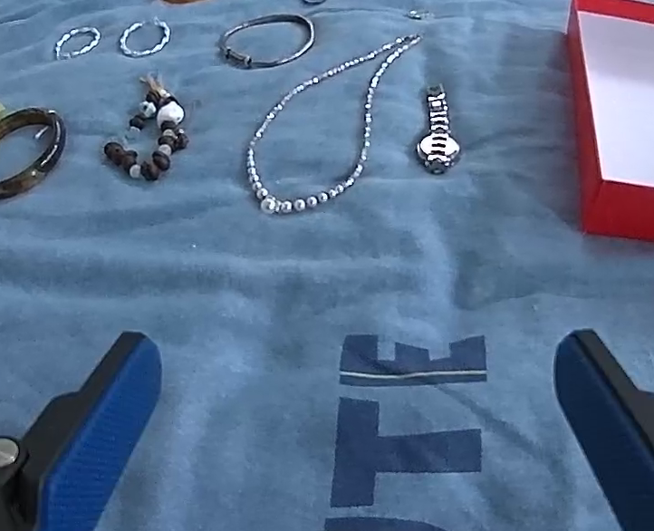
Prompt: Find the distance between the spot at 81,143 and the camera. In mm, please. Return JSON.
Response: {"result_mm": 329}

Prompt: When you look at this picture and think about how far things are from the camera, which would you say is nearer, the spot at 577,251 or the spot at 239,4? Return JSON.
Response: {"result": "spot at 577,251"}

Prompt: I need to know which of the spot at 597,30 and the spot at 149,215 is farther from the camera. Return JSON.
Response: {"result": "spot at 597,30"}

